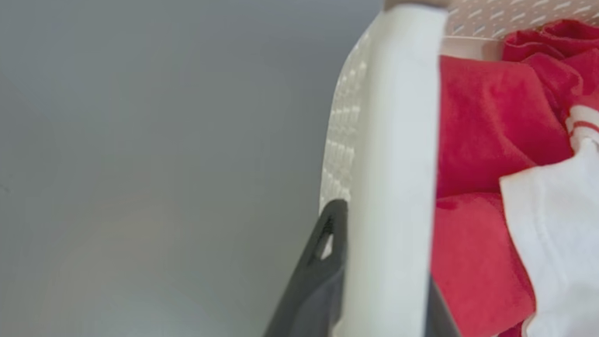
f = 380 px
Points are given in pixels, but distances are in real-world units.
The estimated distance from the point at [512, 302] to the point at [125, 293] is 176 mm.
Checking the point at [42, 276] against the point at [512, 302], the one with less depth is the point at [512, 302].
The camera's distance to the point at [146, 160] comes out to 189 mm.
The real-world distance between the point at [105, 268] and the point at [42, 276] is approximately 28 mm.
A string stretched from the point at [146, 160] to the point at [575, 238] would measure 188 mm.
